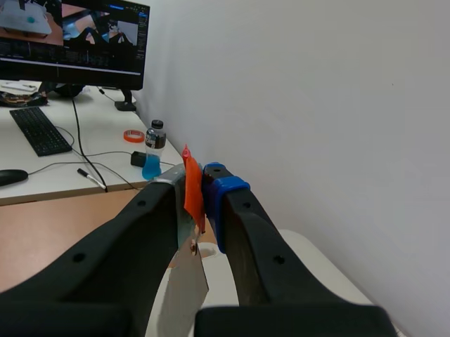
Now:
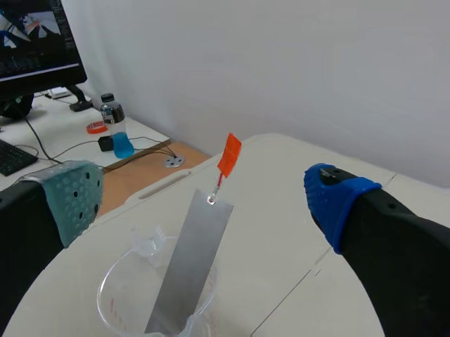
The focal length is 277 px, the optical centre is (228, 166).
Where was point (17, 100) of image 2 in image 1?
[73, 84]
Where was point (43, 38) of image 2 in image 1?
[119, 44]
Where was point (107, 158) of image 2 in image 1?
[134, 174]
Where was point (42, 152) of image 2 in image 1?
[78, 144]
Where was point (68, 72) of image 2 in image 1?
[128, 78]
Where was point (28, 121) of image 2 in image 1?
[74, 104]
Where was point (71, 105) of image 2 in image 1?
[116, 102]
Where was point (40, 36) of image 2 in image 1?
[119, 41]
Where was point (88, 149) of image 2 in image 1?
[121, 158]
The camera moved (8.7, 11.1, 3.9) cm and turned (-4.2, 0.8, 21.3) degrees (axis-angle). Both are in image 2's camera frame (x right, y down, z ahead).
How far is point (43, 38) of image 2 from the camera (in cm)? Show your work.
Match in image 1: (119, 44)
Lens distortion: small
With the camera's turn undone = (119, 44) rotated by (4.2, -0.8, -21.3) degrees = (69, 70)
Parallax in y = 70 − 38 = 32 px
Pixels from centre = 70 − 166 = -96 px
Depth = (focal length × move down − pixels from centre × move ahead) ÷ parallax = (277 × 11.1 − (-96) × 3.9) ÷ 32 = (3074.7 − (-374.4)) ÷ 32 = 3449.1 ÷ 32 = 107.8 cm
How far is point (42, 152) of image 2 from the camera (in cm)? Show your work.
Match in image 1: (78, 144)
Lens distortion: small
With the camera's turn undone = (78, 144) rotated by (4.2, -0.8, -21.3) degrees = (71, 181)
Parallax in x = 71 − 42 = 29 px
Pixels from centre = 71 − 228 = -157 px
Depth = (focal length × move right − pixels from centre × move ahead) ÷ parallax = (277 × 8.7 − (-157) × 3.9) ÷ 29 = (2409.9 − (-612.3)) ÷ 29 = 3022.2 ÷ 29 = 104.2 cm
